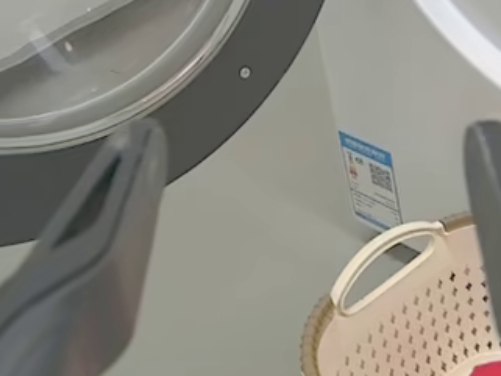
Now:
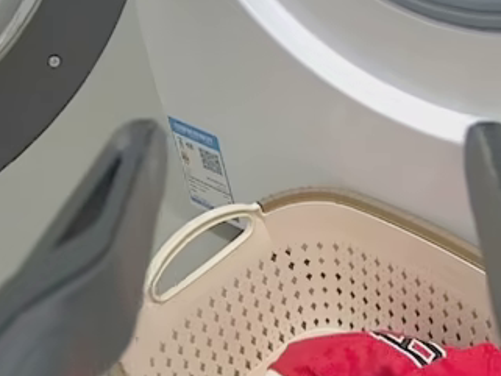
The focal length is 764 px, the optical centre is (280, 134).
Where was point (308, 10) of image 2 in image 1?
[500, 30]
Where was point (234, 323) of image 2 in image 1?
[412, 341]
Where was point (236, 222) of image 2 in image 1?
[415, 240]
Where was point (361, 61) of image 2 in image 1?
out of view
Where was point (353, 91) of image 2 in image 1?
out of view
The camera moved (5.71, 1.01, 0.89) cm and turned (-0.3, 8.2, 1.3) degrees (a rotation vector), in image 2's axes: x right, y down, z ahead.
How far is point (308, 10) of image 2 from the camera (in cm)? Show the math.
In image 1: (500, 30)
Lens distortion: small
Without the rotation = (500, 30) rotated by (0.3, -8.2, -1.3) degrees = (383, 25)
Parallax in x = 383 − 308 = 75 px
Pixels from centre = 383 − 280 = 103 px
Depth = (focal length × move right − pixels from centre × move ahead) ÷ parallax = (764 × 5.71 − 103 × 0.89) ÷ 75 = (4362.44 − 91.67) ÷ 75 = 4270.77 ÷ 75 = 56.9 cm
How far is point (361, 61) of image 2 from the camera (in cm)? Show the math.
In image 1: out of view, so can't triangulate
Depth by eye ≈ 55.8 cm
